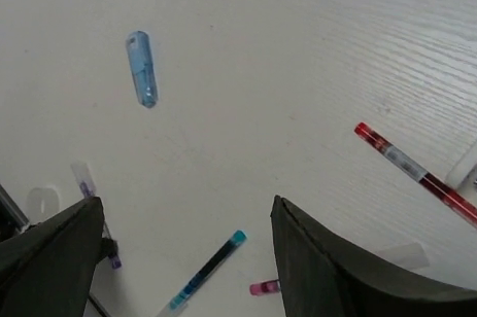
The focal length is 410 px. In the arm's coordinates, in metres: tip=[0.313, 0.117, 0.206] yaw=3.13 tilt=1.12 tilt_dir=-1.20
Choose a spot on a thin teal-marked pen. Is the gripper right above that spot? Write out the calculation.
Thin teal-marked pen: at (177, 304)
Where the gripper would land: (351, 206)
Gap right in the picture ≈ -0.172 m
Gap up in the picture ≈ -0.099 m
Picture right, in the arm's axes = (cos(yaw), sin(yaw)) = (cos(3.13), sin(3.13)) = (-1.000, 0.012)
Picture up, in the arm's axes = (-sin(yaw), cos(yaw)) = (-0.012, -1.000)
Move = gap right × picture right + gap up × picture up = -0.172 × (-1.000, 0.012) + (-0.099) × (-0.012, -1.000) = (0.173, 0.097) m
Goal = tip + move = (0.313, 0.117) + (0.173, 0.097) = (0.486, 0.214) m
Distance to move = √(0.173² + 0.097²) = 0.198 m
Lined up (within 0.02 m)? 0.198 ≥ 0.02, so no
